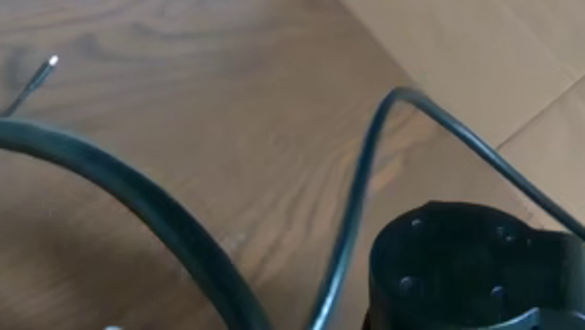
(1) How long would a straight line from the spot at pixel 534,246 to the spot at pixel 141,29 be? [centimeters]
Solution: 56.4
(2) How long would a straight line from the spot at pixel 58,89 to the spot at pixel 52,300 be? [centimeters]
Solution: 20.0
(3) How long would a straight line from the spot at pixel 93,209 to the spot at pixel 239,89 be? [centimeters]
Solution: 25.1
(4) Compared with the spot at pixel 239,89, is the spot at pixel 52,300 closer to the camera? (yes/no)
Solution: Yes.
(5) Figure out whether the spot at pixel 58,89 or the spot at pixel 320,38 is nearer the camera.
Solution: spot at pixel 58,89
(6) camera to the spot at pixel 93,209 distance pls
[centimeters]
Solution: 52.8
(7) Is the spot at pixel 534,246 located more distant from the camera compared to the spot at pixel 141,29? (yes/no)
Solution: No.
